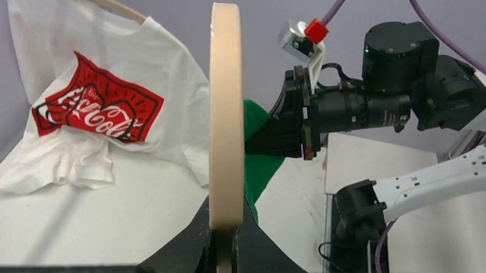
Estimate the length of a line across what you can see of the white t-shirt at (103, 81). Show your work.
Physical span ~ 34.2 cm
Opposite edges: (101, 185), (106, 11)
Apparent span = sqrt((106 - 101)**2 + (185 - 11)**2) = 174 px
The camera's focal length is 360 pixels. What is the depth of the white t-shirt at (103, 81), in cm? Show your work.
Distance = focal length * physical span / apparent span = 360 * 34.2 / 174 = 70.8 cm
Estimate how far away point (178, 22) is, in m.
0.768
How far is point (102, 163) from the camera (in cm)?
76.4
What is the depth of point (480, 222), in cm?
76.9
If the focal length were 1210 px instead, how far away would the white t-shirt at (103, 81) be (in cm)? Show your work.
Distance = focal length * physical span / apparent span = 1210 * 34.2 / 174 = 237.8 cm
